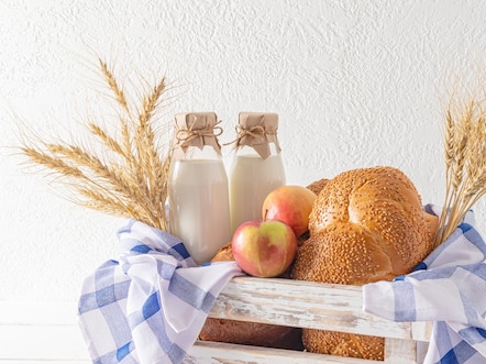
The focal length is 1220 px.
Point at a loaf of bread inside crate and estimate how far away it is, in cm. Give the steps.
Position in the image: (362, 244)
Opposite edges: (327, 352), (388, 167)
Size in pixels = √((388 − 327)² + (352 − 167)²) = 195 px
Actual size ≈ 21.9 cm
Depth = focal length × actual size / size in pixels = 1220 × 21.9 / 195 = 137.0 cm
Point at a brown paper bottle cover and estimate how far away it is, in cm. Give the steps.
Position in the image: (257, 132)
Opposite edges: (239, 113), (279, 152)
Size in pixels = √((279 − 239)² + (152 − 113)²) = 56 px
Actual size ≈ 6.8 cm
Depth = focal length × actual size / size in pixels = 1220 × 6.8 / 56 = 148.1 cm
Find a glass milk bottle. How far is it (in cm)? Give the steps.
Position in the image: (198, 187)
Opposite edges: (194, 113), (202, 263)
Size in pixels = √((202 − 194)² + (263 − 113)²) = 150 px
Actual size ≈ 17.9 cm
Depth = focal length × actual size / size in pixels = 1220 × 17.9 / 150 = 145.6 cm
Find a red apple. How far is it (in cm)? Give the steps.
Position in the image: (264, 247)
Opposite edges: (232, 246), (296, 247)
Size in pixels = √((296 − 232)² + (247 − 246)²) = 64 px
Actual size ≈ 7.2 cm
Depth = focal length × actual size / size in pixels = 1220 × 7.2 / 64 = 137.2 cm
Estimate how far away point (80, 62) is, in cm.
194.3
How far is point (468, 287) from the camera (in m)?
1.378
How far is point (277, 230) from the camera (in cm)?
138.0
